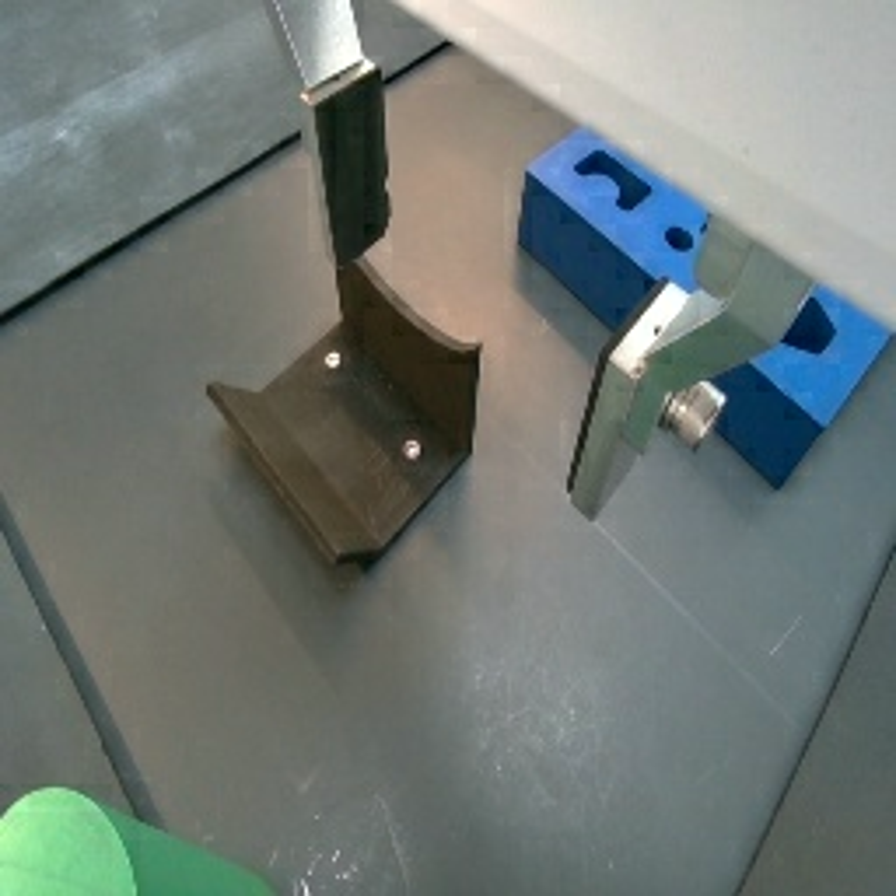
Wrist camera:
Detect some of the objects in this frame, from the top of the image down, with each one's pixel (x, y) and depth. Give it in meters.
- blue block: [596, 218], 0.369 m
- black plastic bracket: [376, 418], 0.347 m

